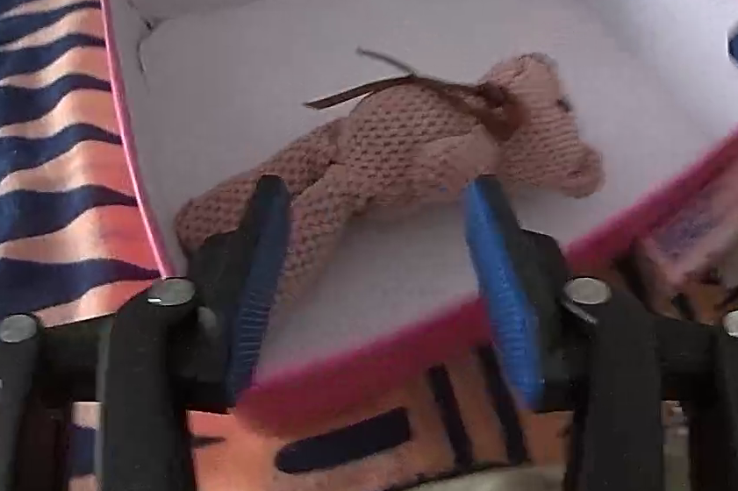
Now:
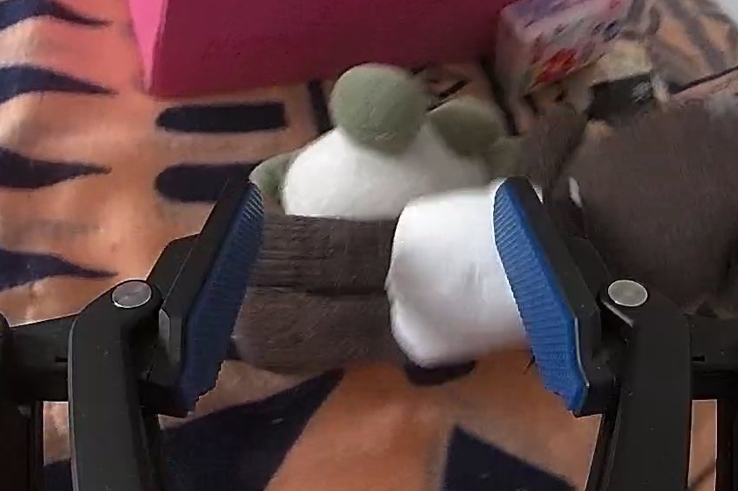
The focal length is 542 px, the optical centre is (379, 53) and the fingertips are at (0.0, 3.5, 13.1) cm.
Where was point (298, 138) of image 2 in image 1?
[428, 456]
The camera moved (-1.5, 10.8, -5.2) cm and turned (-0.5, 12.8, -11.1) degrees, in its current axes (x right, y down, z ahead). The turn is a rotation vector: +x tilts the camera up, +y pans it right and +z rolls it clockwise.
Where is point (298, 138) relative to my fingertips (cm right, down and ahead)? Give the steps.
Same point in image 1: (428, 456)
Lens distortion: too large to triangulate
Depth by eye ≈ 21.1 cm
Right of the camera = (x - centre x) * depth / focal length = (298 - 379) * 21.1 / 542 = -3.2 cm
Down from the camera = (y - centre y) * depth / focal length = (138 - 53) * 21.1 / 542 = 3.3 cm
From the fingertips = (right, down, depth) - fingertips = (-3.2, 3.3, 21.1) - (0.0, 3.5, 13.1) = (-3.2, -0.2, 8.0) cm
Would closing now pinch that exact spot? no
